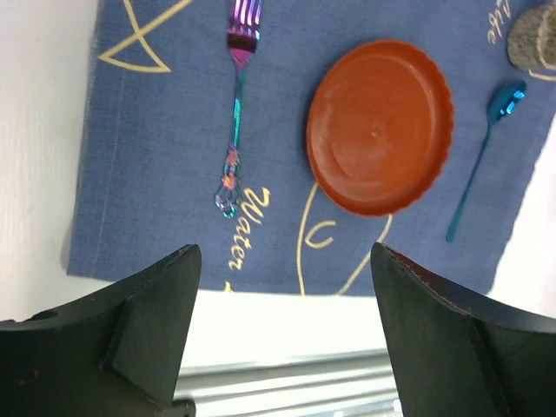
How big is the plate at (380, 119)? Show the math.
Real size: about 17.4 cm
Opposite edges: (380, 41), (380, 215)
Size in the image = 215 - 41 = 174 px
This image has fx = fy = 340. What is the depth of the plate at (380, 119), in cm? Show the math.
Distance = focal length * real size / size in the image = 340 * 17.4 / 174 = 34.0 cm
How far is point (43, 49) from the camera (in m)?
0.239
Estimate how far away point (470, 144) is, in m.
0.408
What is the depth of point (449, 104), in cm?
35.9
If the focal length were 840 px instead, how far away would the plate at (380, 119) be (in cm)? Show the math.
Distance = focal length * real size / size in the image = 840 * 17.4 / 174 = 84.0 cm
